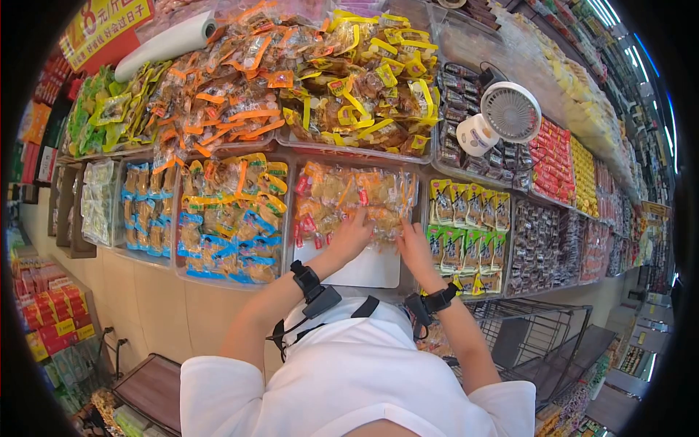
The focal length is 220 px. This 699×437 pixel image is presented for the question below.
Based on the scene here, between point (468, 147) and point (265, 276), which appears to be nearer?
point (468, 147)

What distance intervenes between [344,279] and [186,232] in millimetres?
409

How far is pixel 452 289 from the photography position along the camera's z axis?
0.38 metres

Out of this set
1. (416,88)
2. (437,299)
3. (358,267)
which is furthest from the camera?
(358,267)

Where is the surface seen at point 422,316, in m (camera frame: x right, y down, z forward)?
(0.147, 0.183, 0.400)

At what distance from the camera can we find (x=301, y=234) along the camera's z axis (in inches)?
20.50

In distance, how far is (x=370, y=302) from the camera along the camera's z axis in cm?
40.7

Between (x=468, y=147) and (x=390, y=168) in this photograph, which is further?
(x=390, y=168)

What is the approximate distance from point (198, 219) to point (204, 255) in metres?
0.09

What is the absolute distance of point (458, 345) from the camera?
324 millimetres

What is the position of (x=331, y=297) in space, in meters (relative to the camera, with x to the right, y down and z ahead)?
(-0.029, 0.129, 0.377)

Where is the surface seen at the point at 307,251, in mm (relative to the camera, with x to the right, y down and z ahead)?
(-97, 68, 530)

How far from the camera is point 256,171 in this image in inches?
17.72

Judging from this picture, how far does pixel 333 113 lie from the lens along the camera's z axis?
35.2cm

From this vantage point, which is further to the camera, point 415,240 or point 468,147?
point 415,240

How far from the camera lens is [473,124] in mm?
324

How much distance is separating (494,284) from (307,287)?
519 millimetres

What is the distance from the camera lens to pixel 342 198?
0.47 metres

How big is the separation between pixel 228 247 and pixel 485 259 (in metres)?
0.64

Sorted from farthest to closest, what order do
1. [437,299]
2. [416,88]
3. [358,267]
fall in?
1. [358,267]
2. [437,299]
3. [416,88]

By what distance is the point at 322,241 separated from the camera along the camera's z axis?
53.4cm

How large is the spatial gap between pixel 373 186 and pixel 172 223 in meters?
0.49

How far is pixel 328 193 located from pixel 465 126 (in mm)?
309
